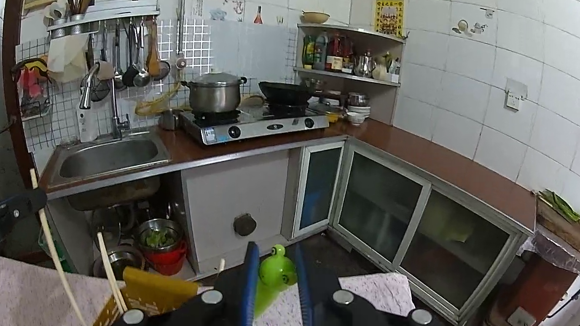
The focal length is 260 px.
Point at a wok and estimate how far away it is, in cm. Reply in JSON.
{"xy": [278, 92], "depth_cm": 131.0}
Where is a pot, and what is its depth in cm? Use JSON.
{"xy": [215, 92], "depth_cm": 107.4}
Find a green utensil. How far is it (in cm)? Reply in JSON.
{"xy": [275, 271], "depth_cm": 11.3}
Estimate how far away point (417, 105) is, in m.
1.520
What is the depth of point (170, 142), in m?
1.100
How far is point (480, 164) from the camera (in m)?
1.227
